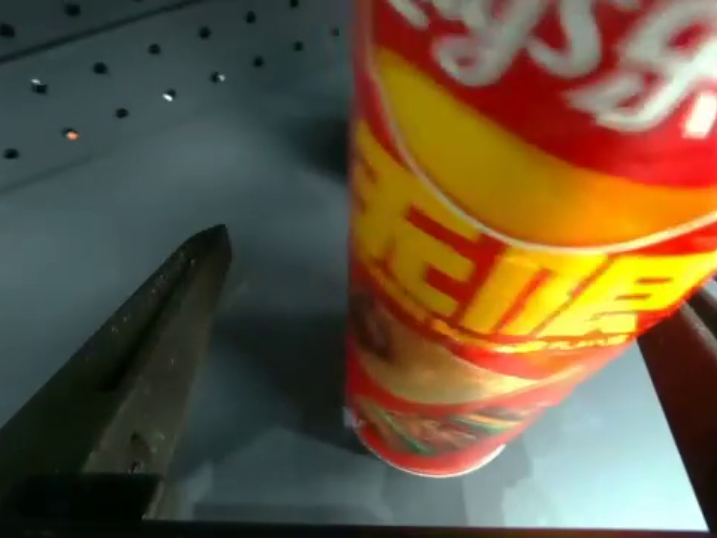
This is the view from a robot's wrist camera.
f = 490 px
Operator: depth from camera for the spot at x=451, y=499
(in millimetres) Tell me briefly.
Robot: That's 164 mm.
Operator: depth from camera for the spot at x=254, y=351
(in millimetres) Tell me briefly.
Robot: That's 192 mm.
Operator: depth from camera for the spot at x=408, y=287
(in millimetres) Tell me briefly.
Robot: That's 77 mm.
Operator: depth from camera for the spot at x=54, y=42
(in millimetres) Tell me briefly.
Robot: That's 218 mm.
